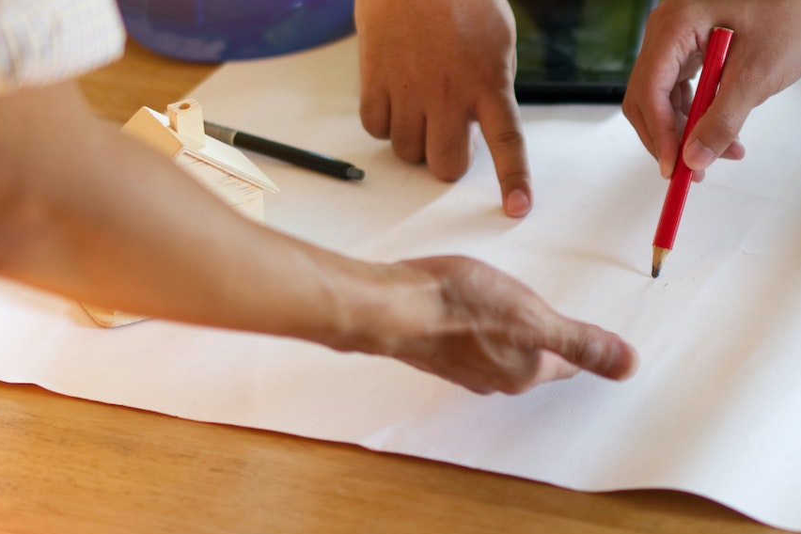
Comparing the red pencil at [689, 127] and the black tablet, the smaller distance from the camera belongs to the red pencil.
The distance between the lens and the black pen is 115 cm.
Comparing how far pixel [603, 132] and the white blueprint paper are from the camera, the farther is pixel [603, 132].
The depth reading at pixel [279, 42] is 129 cm.
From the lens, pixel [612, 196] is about 112 cm away.
